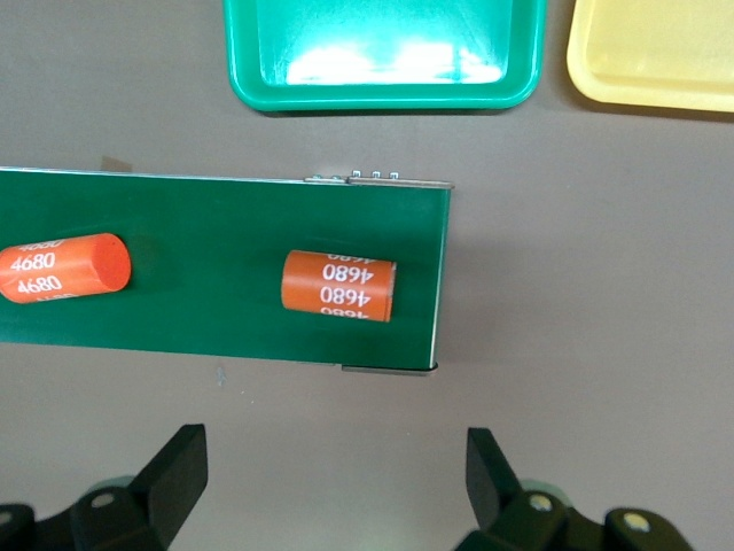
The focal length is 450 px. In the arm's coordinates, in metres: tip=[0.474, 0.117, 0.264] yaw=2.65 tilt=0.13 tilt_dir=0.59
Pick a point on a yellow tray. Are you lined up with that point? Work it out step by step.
Yellow tray: at (638, 52)
Going straight down, the gripper lands at: (367, 305)
Error right in the image ≈ 0.218 m
Error up in the image ≈ 0.189 m
Image right, in the arm's axes = (cos(yaw), sin(yaw)) = (cos(2.65), sin(2.65)) = (-0.882, 0.472)
Image up, in the arm's axes = (-sin(yaw), cos(yaw)) = (-0.472, -0.882)
Move = error right * image right + error up * image up = 0.218 * (-0.882, 0.472) + 0.189 * (-0.472, -0.882) = (-0.281, -0.064) m
Target = tip + move = (0.474, 0.117) + (-0.281, -0.064) = (0.193, 0.053) m
Length of the move = sqrt((-0.281)^2 + (-0.064)^2) = 0.288 m
Lined up (within 0.02 m)? 0.288 >= 0.02, so no
